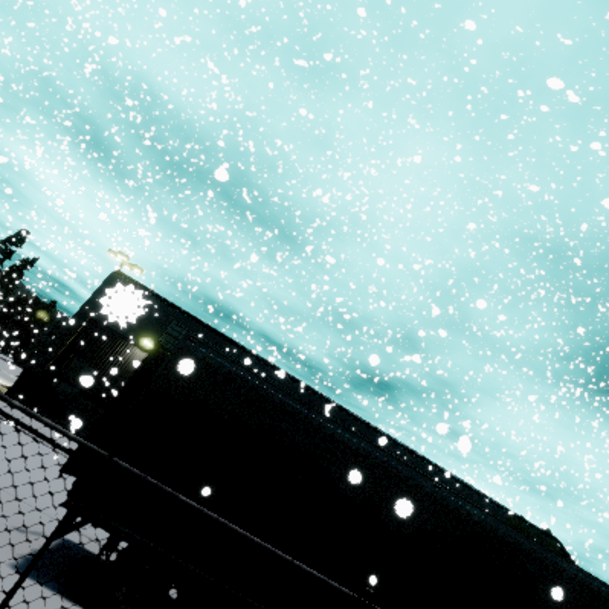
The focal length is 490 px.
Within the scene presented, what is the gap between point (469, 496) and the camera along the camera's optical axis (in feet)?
93.7

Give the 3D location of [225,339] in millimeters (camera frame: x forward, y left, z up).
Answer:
(28258, 4186, -1822)

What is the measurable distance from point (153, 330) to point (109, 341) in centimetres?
216

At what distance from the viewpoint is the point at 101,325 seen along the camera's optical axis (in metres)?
27.3

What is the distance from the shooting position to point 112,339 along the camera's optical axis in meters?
27.3

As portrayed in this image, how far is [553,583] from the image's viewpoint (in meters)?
8.15

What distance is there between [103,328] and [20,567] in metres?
21.1

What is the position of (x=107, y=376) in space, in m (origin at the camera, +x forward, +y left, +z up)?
(26.76, 9.75, -3.50)

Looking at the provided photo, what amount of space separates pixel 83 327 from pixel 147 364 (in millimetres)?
19301

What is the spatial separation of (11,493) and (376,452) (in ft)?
23.6

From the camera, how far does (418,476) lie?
834 cm

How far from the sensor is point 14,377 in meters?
44.9

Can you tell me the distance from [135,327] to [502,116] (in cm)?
2241

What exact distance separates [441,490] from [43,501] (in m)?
9.55

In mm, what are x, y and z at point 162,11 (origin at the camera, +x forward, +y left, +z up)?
(7370, 2088, 4435)

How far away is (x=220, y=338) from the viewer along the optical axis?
2830cm

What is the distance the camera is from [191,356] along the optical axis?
27.2 feet

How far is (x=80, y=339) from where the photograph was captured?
1062 inches
